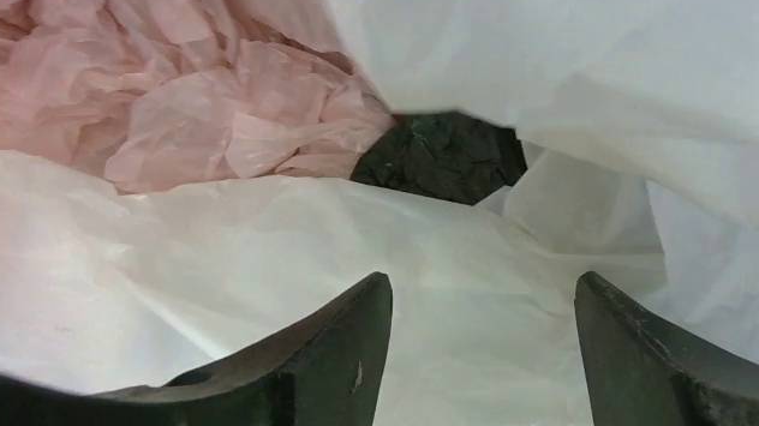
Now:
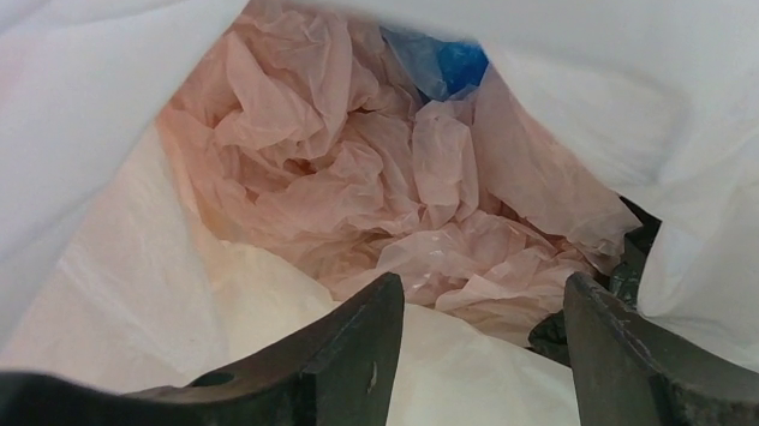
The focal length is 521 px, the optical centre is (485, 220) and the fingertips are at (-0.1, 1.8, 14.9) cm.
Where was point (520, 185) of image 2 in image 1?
out of view
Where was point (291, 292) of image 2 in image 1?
[57, 191]
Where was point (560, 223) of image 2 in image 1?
[331, 40]
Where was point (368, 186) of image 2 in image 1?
[87, 28]
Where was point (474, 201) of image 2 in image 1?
[230, 27]
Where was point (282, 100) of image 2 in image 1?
out of view
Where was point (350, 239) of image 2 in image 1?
[105, 109]
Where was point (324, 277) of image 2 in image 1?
[79, 157]
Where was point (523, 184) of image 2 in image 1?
out of view
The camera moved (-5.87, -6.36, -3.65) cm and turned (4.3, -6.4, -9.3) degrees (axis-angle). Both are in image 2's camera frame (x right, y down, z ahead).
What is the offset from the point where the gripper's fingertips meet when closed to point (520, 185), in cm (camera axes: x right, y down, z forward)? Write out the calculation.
Same point in image 1: out of view, so can't triangulate
Depth by eye ≈ 23.5 cm
Right of the camera = (x − centre x) × depth ÷ focal length = (520 − 485) × 23.5 ÷ 521 = 1.6 cm
Down from the camera = (y − centre y) × depth ÷ focal length = (185 − 220) × 23.5 ÷ 521 = -1.6 cm
From the fingertips = (right, down, depth) − fingertips = (1.6, -1.6, 23.5) − (-0.1, 1.8, 14.9) = (1.7, -3.4, 8.6) cm
Between the fingers? no
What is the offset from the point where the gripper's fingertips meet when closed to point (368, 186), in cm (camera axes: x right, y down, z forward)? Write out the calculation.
Same point in image 1: (87, 28)
Lens distortion: small
Corrected for the turn = (87, 28) rotated by (-4.3, 6.4, 9.3) degrees = (210, 32)
Disparity in x = 210 − 368 = -158 px
Pixels from centre = 210 − 485 = -275 px
Depth = (focal length × move right − pixels from centre × move ahead) ÷ disparity = (521 × (-5.87) − (-275) × (-3.65)) ÷ (-158) = (-3058.27 − 1003.75) ÷ (-158) = -4062.02 ÷ (-158) = 25.7 cm
Right of the camera = (x − centre x) × depth ÷ focal length = (368 − 485) × 25.7 ÷ 521 = -5.8 cm
Down from the camera = (y − centre y) × depth ÷ focal length = (186 − 220) × 25.7 ÷ 521 = -1.7 cm
From the fingertips = (right, down, depth) − fingertips = (-5.8, -1.7, 25.7) − (-0.1, 1.8, 14.9) = (-5.7, -3.5, 10.8) cm
Between the fingers? no
